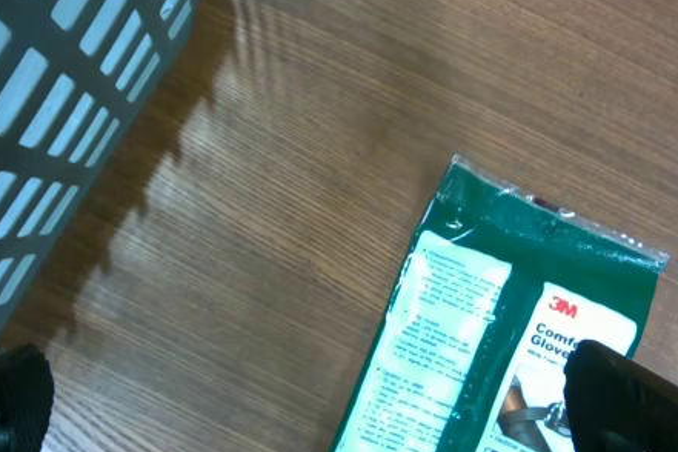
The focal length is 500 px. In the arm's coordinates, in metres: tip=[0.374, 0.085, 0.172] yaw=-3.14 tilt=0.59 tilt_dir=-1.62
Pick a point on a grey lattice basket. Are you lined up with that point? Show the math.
Grey lattice basket: pixel (5, 22)
Where the gripper would land: (298, 300)
Gap right in the image ~ -0.075 m
Gap up in the image ~ 0.079 m
Image right, in the arm's axes = (cos(yaw), sin(yaw)) = (cos(-3.14), sin(-3.14)) = (-1.000, -0.002)
Image up, in the arm's axes = (-sin(yaw), cos(yaw)) = (0.002, -1.000)
Move = gap right * image right + gap up * image up = -0.075 * (-1.000, -0.002) + 0.079 * (0.002, -1.000) = (0.075, -0.079) m
Target = tip + move = (0.374, 0.085) + (0.075, -0.079) = (0.449, 0.006) m
Distance to move = sqrt(0.075**2 + (-0.079)**2) = 0.109 m
Lined up (within 0.02 m)? 0.109 >= 0.02, so no
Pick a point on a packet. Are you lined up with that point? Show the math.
Packet: pixel (523, 283)
Where the gripper would land: (298, 300)
Gap right in the image ~ 0.121 m
Gap up in the image ~ 0.011 m
Image right, in the arm's axes = (cos(yaw), sin(yaw)) = (cos(-3.14), sin(-3.14)) = (-1.000, -0.002)
Image up, in the arm's axes = (-sin(yaw), cos(yaw)) = (0.002, -1.000)
Move = gap right * image right + gap up * image up = 0.121 * (-1.000, -0.002) + 0.011 * (0.002, -1.000) = (-0.121, -0.011) m
Target = tip + move = (0.374, 0.085) + (-0.121, -0.011) = (0.253, 0.074) m
Distance to move = sqrt((-0.121)**2 + (-0.011)**2) = 0.121 m
Lined up (within 0.02 m)? 0.121 >= 0.02, so no
